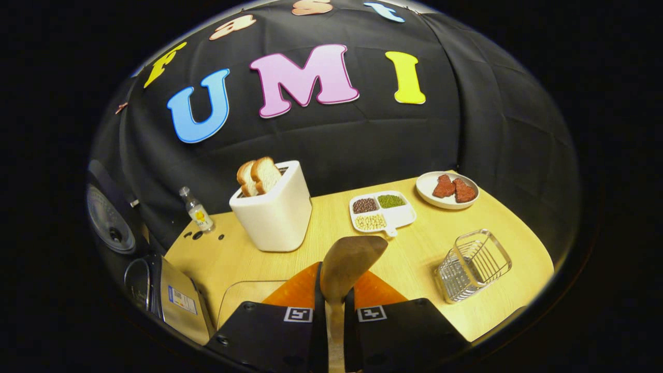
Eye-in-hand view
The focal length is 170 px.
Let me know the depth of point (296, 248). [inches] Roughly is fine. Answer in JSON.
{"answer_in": 14}

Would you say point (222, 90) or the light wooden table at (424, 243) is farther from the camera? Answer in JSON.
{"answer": "point (222, 90)"}

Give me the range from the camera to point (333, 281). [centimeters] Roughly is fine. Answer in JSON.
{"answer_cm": 8}

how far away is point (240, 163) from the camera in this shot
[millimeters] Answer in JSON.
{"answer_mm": 555}

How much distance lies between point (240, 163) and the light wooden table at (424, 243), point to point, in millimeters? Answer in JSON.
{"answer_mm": 655}

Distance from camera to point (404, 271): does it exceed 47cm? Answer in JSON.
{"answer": false}

